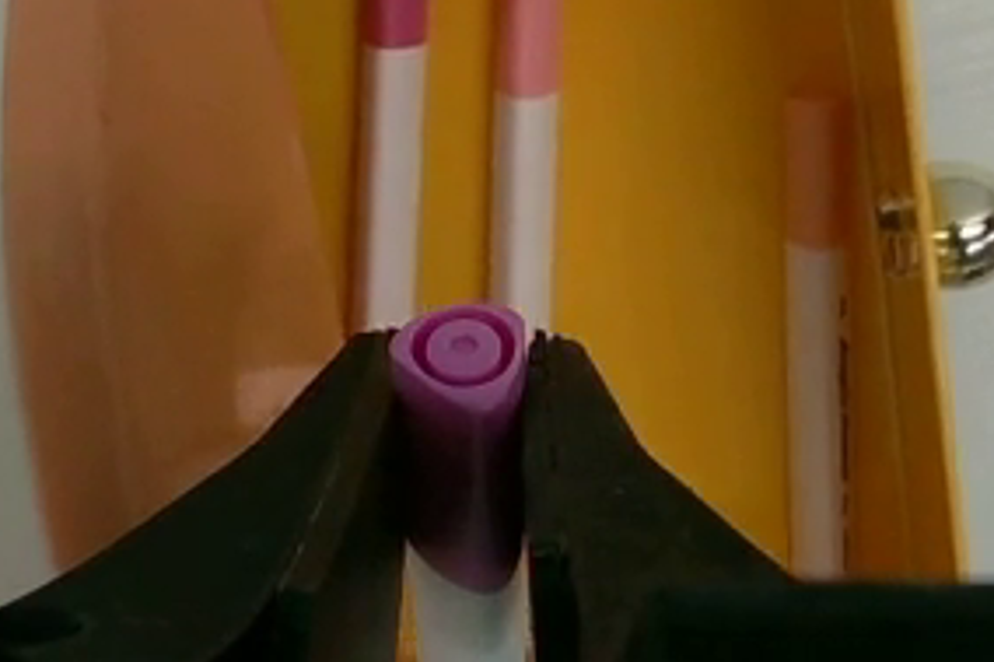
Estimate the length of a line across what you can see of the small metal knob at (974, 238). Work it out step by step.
Physical span ≈ 1.9 cm
Opposite edges: (974, 169), (974, 281)
Span in pixels = 281 − 169 = 112 px
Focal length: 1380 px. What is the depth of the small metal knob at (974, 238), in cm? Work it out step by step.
Distance = focal length × physical span / span in pixels = 1380 × 1.9 / 112 = 23.4 cm
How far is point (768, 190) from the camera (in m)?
0.274
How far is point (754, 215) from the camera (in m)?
0.276
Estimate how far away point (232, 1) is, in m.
0.187
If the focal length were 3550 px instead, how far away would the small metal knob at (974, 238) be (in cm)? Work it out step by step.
Distance = focal length × physical span / span in pixels = 3550 × 1.9 / 112 = 60.2 cm
